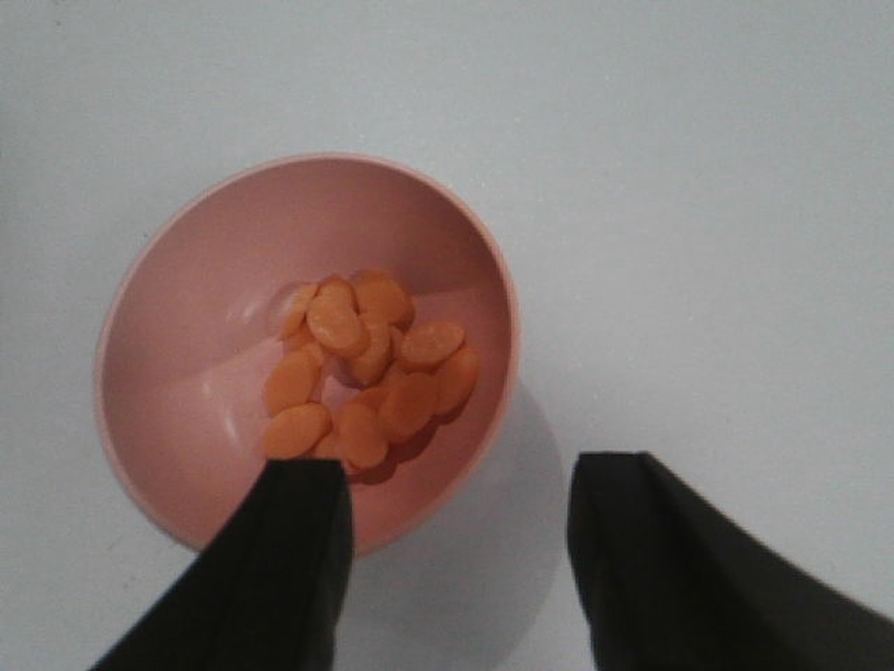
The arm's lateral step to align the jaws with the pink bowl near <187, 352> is 97 millimetres left.
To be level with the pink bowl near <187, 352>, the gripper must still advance 132 millimetres.
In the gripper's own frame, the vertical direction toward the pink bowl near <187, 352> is down.
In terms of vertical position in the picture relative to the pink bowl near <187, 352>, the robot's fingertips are further down.
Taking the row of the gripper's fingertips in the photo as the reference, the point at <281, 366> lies above it.
